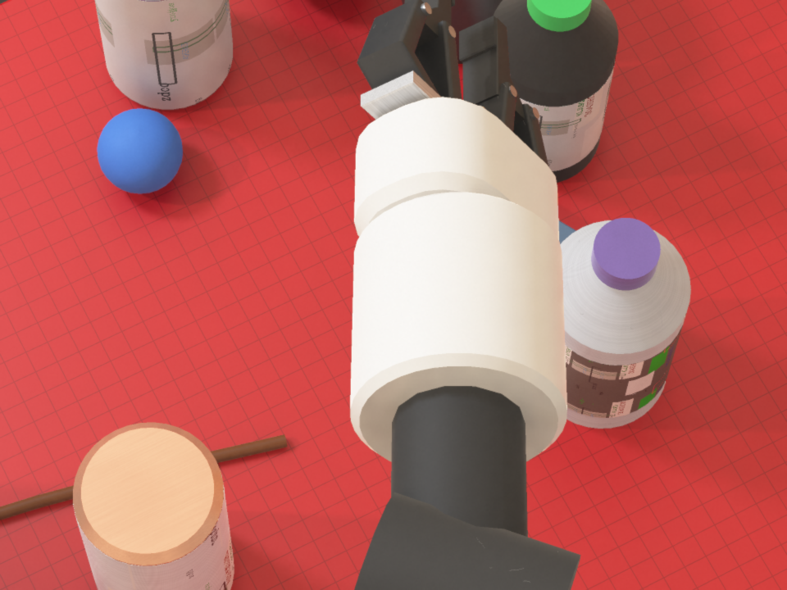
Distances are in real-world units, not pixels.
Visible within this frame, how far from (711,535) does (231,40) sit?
1.149ft

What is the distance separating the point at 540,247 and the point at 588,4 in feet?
1.21

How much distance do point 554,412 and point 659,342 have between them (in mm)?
357

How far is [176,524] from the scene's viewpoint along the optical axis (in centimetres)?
115.9

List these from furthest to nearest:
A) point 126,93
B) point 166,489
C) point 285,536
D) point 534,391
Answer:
point 126,93, point 285,536, point 166,489, point 534,391

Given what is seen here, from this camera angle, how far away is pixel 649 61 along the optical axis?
1390mm

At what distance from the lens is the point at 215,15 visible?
1.31 metres

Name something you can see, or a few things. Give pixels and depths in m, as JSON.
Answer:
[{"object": "ball", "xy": [139, 151], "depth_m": 1.320}, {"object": "bottle", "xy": [620, 319], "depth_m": 1.210}]

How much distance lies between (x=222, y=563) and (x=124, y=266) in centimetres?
19.1

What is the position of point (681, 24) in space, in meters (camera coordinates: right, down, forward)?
(0.151, -0.141, 1.399)

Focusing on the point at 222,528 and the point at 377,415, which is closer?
the point at 377,415

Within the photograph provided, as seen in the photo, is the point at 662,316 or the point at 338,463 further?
the point at 338,463

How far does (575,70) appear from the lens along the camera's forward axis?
1.26 meters

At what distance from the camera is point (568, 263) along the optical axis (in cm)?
122.3

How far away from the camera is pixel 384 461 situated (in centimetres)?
130.1

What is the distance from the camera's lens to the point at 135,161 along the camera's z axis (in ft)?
4.33

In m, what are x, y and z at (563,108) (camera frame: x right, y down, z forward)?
(0.082, -0.090, 1.284)

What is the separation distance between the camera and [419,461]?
84.8 cm
